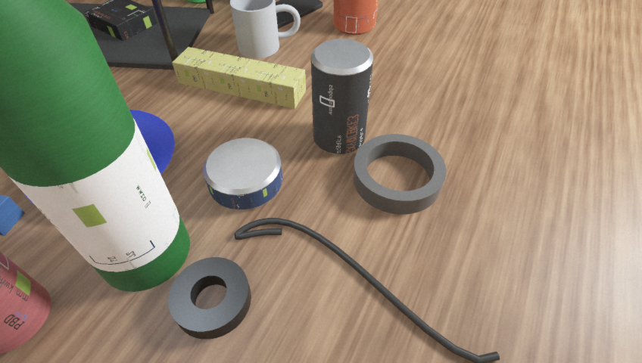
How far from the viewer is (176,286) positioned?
35.3 cm

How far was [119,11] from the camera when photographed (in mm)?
656

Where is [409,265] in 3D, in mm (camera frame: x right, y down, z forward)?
(88, 82, 387)

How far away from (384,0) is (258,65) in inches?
13.64

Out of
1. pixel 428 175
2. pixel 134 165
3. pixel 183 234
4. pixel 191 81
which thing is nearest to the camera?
pixel 134 165

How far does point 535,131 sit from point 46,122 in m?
0.522

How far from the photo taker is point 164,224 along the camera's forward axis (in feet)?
1.122

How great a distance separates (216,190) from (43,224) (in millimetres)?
192

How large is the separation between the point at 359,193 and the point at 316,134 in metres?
0.091

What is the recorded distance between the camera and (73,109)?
8.98 inches

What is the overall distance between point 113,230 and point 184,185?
0.521ft

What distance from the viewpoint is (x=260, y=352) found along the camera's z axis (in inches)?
13.17

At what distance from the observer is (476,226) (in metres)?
0.416

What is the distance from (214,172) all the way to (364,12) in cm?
38.8

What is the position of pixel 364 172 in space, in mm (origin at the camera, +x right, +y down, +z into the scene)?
(48, -10, 435)

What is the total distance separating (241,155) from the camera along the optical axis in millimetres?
438

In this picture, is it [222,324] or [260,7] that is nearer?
[222,324]

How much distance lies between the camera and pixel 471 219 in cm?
42.2

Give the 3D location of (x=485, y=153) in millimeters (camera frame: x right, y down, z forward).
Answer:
(203, -34, 486)

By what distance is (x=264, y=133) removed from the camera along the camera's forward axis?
1.681 ft

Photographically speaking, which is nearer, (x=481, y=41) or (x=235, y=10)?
(x=235, y=10)

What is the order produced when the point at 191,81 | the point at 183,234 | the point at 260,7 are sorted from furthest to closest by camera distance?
1. the point at 260,7
2. the point at 191,81
3. the point at 183,234
